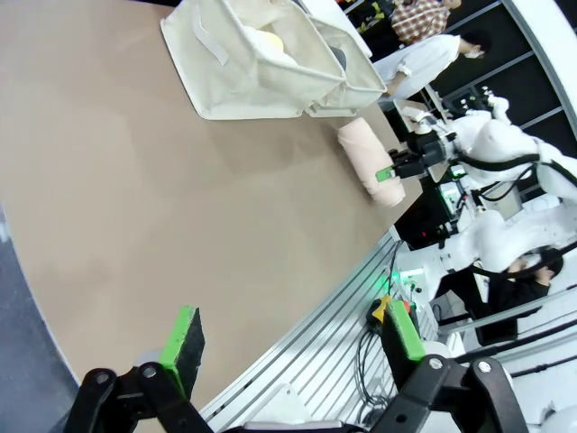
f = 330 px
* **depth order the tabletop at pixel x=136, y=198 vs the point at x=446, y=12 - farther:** point at x=446, y=12
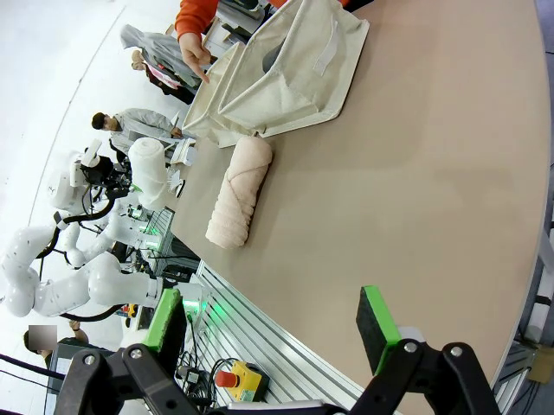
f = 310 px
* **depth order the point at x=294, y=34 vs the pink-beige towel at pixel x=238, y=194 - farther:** pink-beige towel at pixel x=238, y=194
